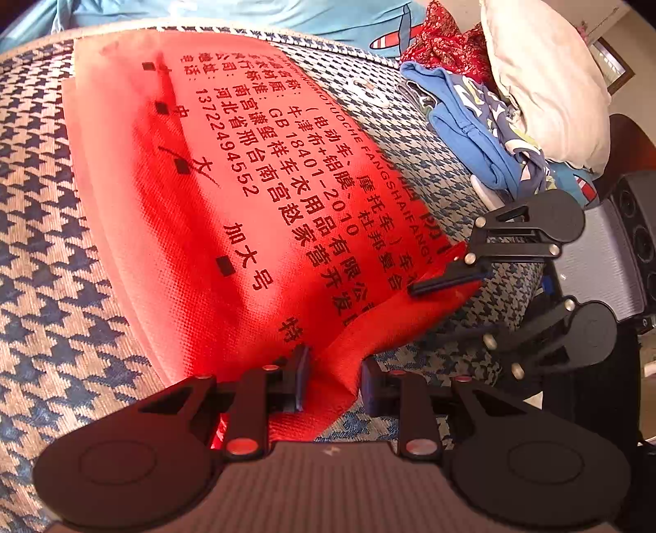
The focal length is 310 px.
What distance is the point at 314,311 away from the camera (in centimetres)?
18.5

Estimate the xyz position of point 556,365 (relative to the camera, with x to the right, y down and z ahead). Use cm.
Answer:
(14.7, 4.8, 16.0)

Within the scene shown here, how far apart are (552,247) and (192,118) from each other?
26.0cm

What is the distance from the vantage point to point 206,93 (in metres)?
0.18

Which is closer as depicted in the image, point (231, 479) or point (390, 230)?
point (231, 479)

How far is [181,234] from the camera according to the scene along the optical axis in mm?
146

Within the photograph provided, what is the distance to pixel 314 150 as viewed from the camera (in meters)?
0.22

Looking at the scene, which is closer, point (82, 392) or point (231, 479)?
point (231, 479)

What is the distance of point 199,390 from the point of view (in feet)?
0.29

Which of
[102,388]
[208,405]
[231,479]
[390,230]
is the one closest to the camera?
[231,479]

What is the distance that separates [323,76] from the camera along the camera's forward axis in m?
0.34

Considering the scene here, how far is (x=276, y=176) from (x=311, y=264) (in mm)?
67

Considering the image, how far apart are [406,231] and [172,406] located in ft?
0.71

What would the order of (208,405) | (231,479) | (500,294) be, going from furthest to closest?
(500,294) > (208,405) > (231,479)

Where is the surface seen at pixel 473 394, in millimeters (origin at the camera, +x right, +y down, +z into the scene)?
(44, 32, 86)

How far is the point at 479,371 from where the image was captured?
0.820ft

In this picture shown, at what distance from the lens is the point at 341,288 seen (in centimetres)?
20.1

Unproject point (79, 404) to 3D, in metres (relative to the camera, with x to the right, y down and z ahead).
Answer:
(-0.118, 0.052, 0.101)

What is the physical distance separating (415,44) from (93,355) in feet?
2.64

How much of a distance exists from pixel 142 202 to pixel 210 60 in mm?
157

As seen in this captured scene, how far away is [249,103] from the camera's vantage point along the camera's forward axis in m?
0.20

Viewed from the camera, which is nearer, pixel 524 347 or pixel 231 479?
pixel 231 479

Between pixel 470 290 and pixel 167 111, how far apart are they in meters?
0.25
